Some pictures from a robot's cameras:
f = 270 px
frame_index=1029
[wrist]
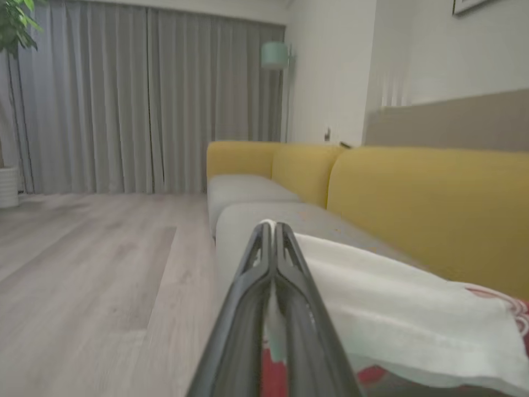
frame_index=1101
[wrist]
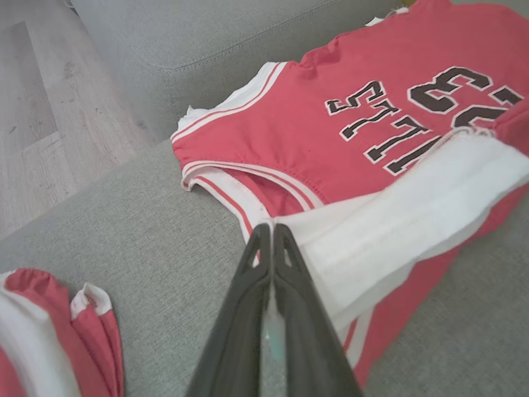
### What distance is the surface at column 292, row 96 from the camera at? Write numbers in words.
twenty-seven centimetres

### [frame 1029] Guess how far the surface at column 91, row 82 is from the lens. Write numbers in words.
two hundred ninety-two centimetres

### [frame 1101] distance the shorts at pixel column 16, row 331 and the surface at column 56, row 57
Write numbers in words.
one hundred forty-eight centimetres

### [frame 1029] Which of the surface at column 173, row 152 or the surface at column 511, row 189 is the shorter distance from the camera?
the surface at column 511, row 189

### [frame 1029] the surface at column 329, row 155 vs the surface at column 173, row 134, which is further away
the surface at column 173, row 134

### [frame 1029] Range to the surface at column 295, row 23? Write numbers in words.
two hundred ninety-two centimetres

